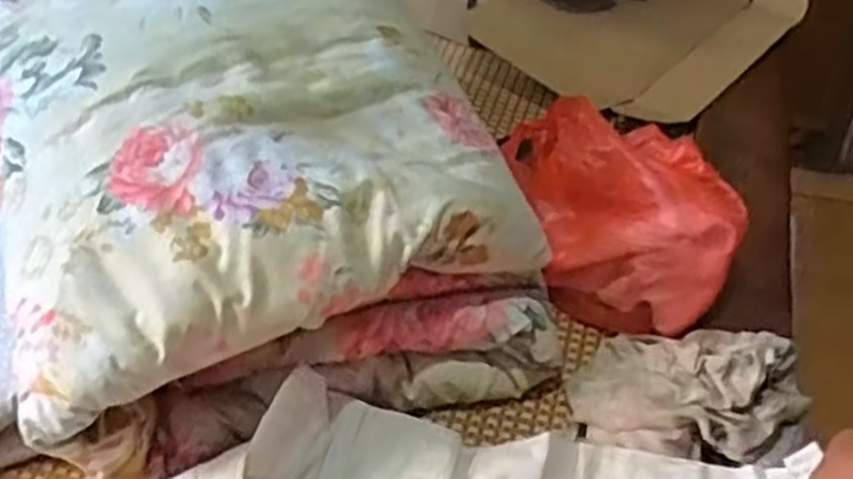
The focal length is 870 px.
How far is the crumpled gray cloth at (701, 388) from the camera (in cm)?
72.4
